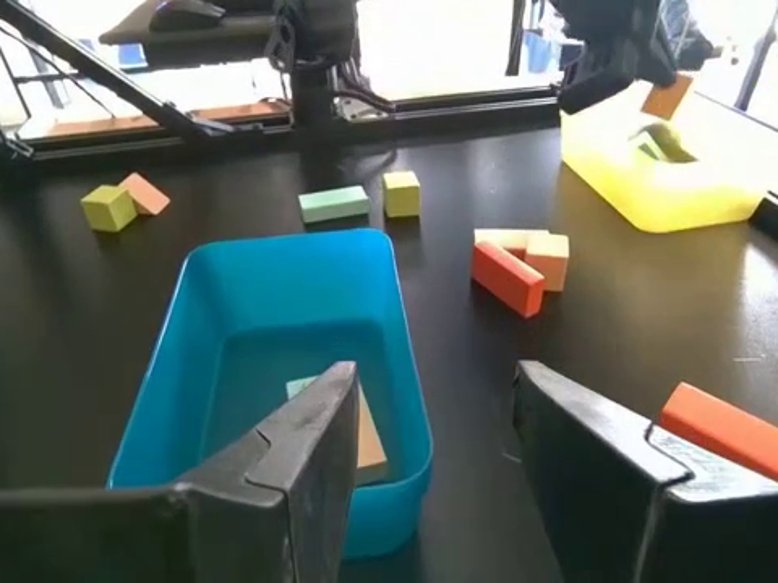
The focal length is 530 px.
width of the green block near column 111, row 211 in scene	43 mm.
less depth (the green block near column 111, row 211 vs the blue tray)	The blue tray.
